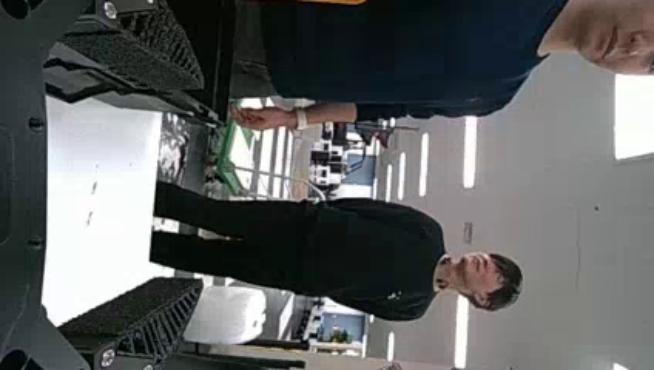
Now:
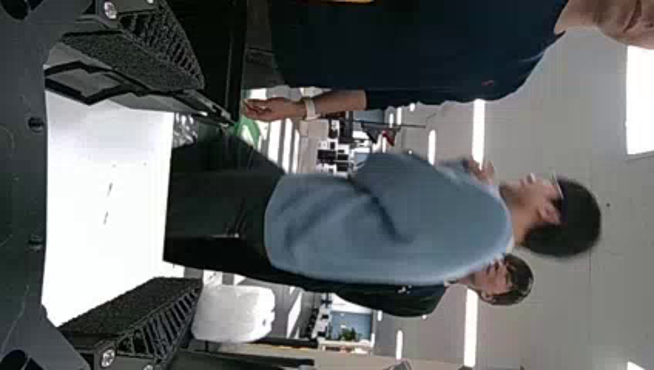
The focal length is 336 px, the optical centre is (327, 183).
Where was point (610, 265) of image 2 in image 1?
[598, 269]
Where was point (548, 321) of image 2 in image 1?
[537, 324]
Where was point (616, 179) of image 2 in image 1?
[604, 184]
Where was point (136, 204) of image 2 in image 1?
[121, 204]
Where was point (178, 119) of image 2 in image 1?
[169, 119]
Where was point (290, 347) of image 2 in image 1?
[281, 349]
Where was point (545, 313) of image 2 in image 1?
[534, 316]
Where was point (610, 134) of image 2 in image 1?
[599, 140]
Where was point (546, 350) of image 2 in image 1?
[535, 353]
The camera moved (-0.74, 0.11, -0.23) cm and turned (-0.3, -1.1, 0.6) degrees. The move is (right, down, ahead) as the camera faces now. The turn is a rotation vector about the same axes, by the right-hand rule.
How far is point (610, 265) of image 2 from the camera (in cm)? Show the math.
Match in image 1: (598, 269)
Lens distortion: small
With the camera's turn undone = (598, 269) rotated by (0.3, 1.1, -0.6) degrees = (609, 266)
Parallax in x = 609 - 610 = -1 px, too small to triangulate
Estimated depth ≈ 206.6 cm
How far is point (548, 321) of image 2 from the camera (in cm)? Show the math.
Match in image 1: (537, 324)
Lens distortion: small
With the camera's turn undone = (537, 324) rotated by (0.3, 1.1, -0.6) degrees = (547, 321)
Parallax in x = 547 - 548 = -1 px, too small to triangulate
Estimated depth ≈ 262.3 cm
